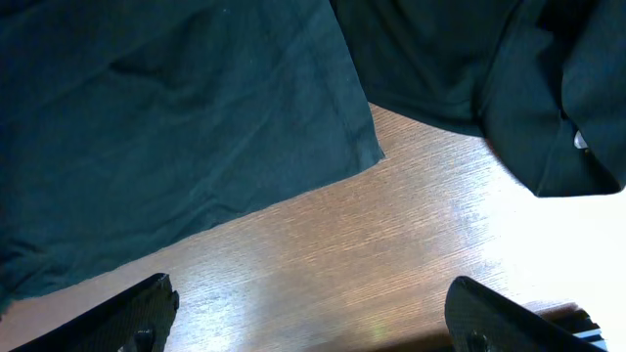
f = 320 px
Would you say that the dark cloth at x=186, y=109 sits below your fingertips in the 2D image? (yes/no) No
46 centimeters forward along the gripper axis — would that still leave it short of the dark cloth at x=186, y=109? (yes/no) No
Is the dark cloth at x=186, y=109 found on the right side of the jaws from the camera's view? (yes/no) No
